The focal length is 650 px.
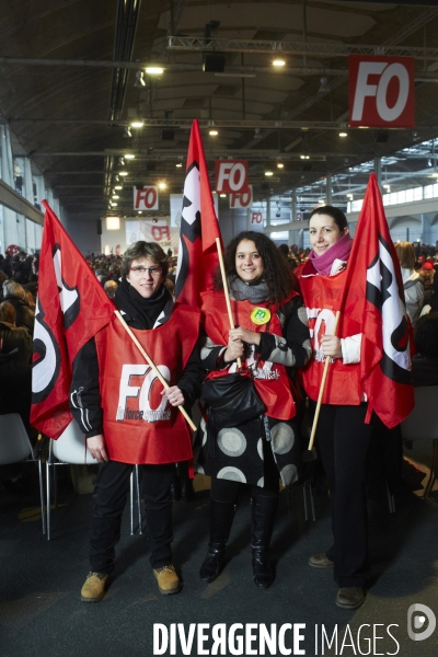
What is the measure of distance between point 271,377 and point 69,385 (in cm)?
100

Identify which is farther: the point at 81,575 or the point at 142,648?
the point at 81,575

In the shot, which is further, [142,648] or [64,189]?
[64,189]

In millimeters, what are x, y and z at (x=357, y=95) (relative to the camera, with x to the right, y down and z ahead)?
(1792, -3010, 8469)

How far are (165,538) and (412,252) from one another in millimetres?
3156

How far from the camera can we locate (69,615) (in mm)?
2812

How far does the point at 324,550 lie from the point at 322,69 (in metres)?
10.1

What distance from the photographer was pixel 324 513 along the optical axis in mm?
3889

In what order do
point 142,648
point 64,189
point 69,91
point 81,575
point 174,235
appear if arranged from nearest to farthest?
point 142,648, point 81,575, point 69,91, point 174,235, point 64,189

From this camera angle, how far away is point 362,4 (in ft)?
34.1

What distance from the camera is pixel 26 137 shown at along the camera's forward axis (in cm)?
1866

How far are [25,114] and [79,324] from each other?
14.2m

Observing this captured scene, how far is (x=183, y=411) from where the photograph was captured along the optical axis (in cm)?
279

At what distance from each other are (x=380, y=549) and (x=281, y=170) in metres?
25.3

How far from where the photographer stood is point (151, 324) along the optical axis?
9.45 ft

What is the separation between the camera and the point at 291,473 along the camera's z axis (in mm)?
2875

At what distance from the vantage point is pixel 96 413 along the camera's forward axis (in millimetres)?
2846

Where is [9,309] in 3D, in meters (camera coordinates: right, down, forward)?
(-1.58, -0.14, 4.93)

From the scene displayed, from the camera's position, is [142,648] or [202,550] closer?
[142,648]

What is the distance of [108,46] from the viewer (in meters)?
11.8

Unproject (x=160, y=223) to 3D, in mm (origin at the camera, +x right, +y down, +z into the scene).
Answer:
(-1851, -3304, 20688)

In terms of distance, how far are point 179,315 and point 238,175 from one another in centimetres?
1487

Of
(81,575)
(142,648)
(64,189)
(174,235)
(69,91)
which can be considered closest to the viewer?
(142,648)
